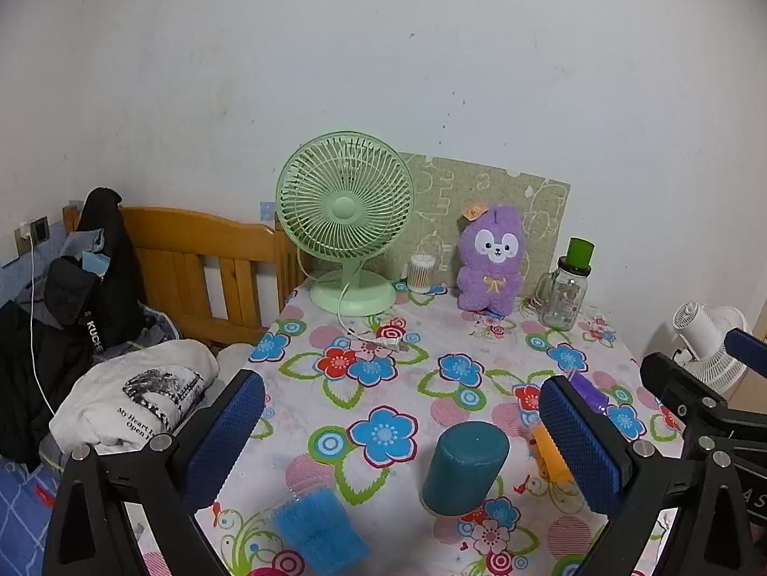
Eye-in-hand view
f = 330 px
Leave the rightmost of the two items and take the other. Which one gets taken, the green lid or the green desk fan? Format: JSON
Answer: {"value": "the green desk fan"}
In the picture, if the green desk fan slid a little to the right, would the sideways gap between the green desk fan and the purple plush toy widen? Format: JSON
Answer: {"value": "no"}
